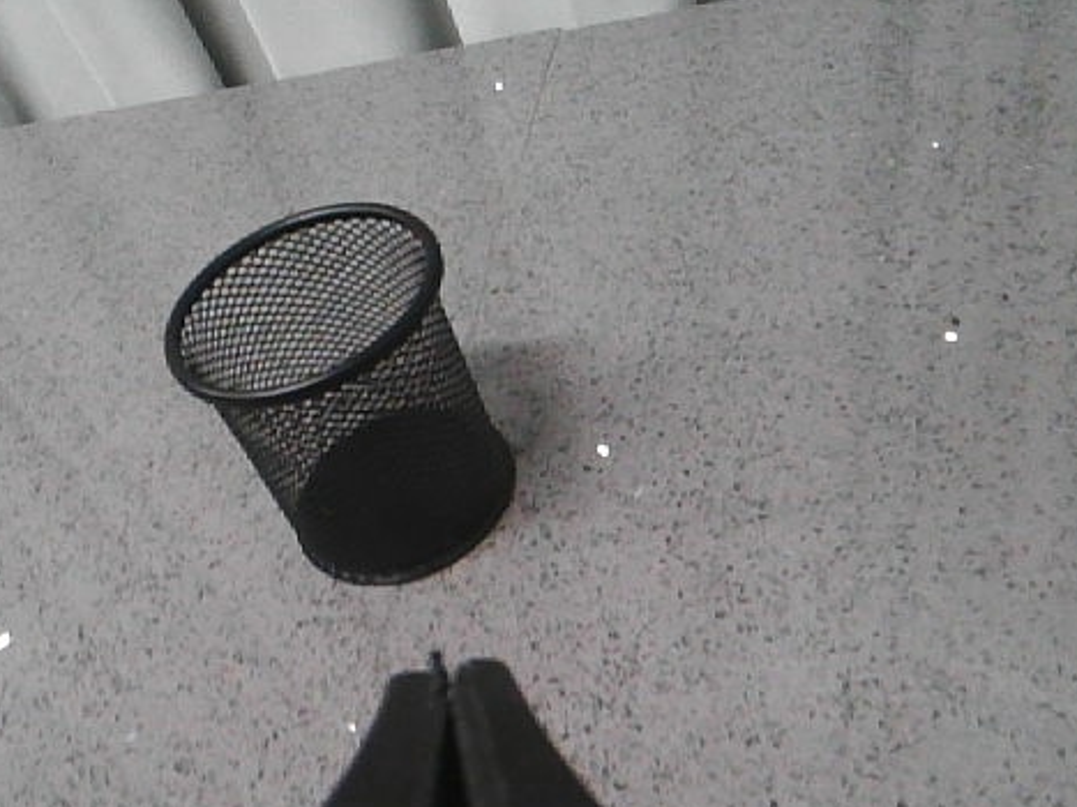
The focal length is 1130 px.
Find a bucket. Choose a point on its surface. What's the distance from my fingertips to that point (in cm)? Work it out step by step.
Where the fingertips would meet: pixel (462, 752), depth ~ 11.7 cm
Bucket: pixel (344, 390), depth ~ 31.5 cm
Forward = object depth - fingertip depth = 31.5 - 11.7 = 19.8 cm
Right of the fingertips ~ -3.2 cm
Down from the fingertips ~ -4.7 cm
Distance = sqrt(forward**2 + right**2 + down**2) = sqrt(19.8**2 + (-3.2)**2 + (-4.7)**2) = 20.6 cm
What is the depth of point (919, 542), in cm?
32.7
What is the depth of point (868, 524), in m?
0.336
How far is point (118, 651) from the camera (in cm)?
39.5
